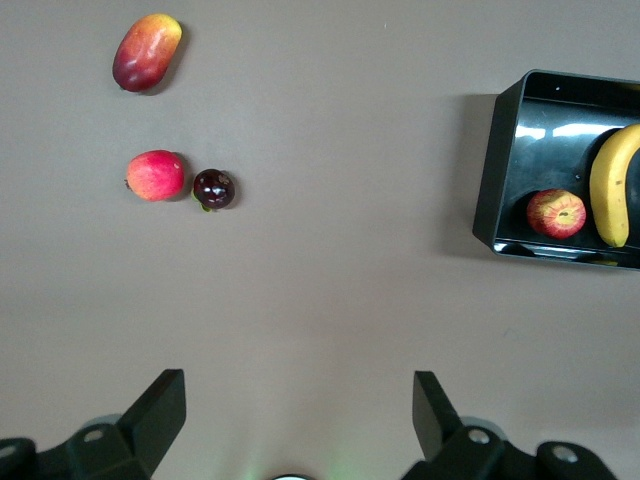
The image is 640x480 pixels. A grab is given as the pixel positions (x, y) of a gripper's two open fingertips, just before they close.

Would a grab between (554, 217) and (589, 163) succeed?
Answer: No

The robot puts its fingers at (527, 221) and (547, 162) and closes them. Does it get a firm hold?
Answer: No

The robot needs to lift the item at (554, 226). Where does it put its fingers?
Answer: [[543, 242], [560, 183]]

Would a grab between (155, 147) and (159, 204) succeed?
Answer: Yes

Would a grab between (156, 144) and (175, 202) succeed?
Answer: Yes

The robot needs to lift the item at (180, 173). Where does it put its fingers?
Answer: [[154, 145], [160, 206]]

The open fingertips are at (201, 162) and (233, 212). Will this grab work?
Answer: Yes

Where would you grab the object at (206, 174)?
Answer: [[211, 162], [222, 214]]

